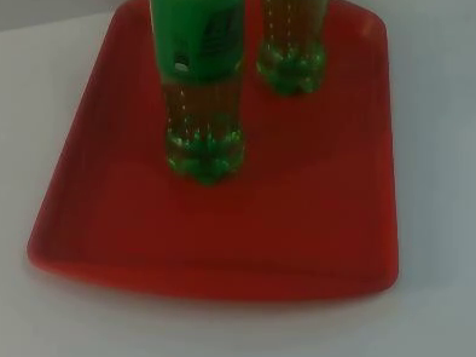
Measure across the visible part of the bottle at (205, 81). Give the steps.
Real size ≈ 5.3 cm
Edge pixels: (162, 81), (241, 81)
Apparent size = 241 − 162 = 79 px
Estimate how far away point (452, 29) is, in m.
0.726
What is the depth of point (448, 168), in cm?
59.3
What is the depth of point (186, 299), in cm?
49.8
